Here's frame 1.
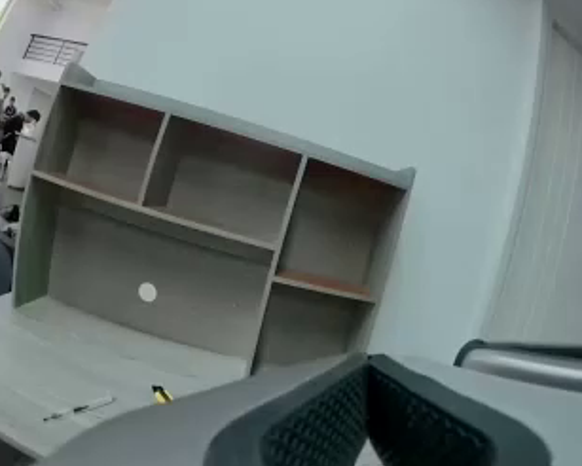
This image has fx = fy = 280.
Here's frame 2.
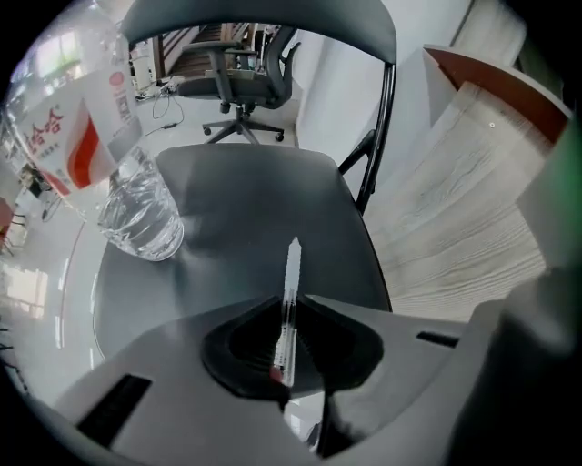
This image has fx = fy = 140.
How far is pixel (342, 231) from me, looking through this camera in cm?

17.9 cm

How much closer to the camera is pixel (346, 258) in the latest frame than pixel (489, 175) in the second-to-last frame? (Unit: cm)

60.7 cm

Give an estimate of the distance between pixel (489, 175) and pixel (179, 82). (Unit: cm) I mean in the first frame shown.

97.1 cm

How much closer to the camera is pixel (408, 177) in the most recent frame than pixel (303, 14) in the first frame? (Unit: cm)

45.9 cm

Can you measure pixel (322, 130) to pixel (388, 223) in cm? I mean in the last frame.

53.2 cm

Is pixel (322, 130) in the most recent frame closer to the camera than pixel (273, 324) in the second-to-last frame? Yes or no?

yes

